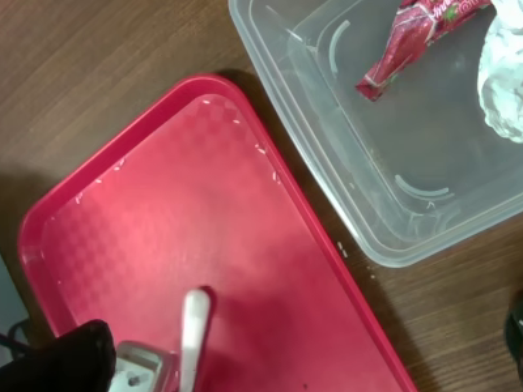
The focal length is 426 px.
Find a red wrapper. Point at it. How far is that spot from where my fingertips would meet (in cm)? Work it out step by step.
Where the fingertips would meet: pixel (315, 342), depth ~ 9.5 cm
Red wrapper: pixel (432, 12), depth ~ 28.1 cm
Ahead = object depth - fingertip depth = 28.1 - 9.5 = 18.6 cm
Right of the fingertips ~ 7.7 cm
Down from the fingertips ~ -15.1 cm
Straight-line distance = sqrt(ahead**2 + right**2 + down**2) = sqrt(18.6**2 + 7.7**2 + (-15.1)**2) = 25.2 cm
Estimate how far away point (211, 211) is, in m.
0.368
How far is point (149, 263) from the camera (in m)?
0.393
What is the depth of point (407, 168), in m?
0.311
